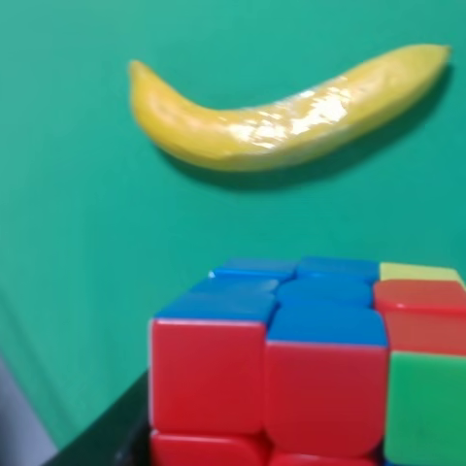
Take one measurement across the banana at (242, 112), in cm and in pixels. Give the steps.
True size: about 14.3 cm
Opposite edges: (136, 119), (414, 103)
Size in pixels = sqrt((414 - 136)^2 + (119 - 103)^2) = 278 px
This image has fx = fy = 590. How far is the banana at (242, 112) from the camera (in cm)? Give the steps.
Distance = focal length * true size / size in pixels = 590 * 14.3 / 278 = 30.3 cm
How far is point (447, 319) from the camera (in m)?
0.101
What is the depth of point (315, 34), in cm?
31.2
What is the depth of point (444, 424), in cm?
8.9
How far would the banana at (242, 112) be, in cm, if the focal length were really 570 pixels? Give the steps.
Distance = focal length * true size / size in pixels = 570 * 14.3 / 278 = 29.3 cm
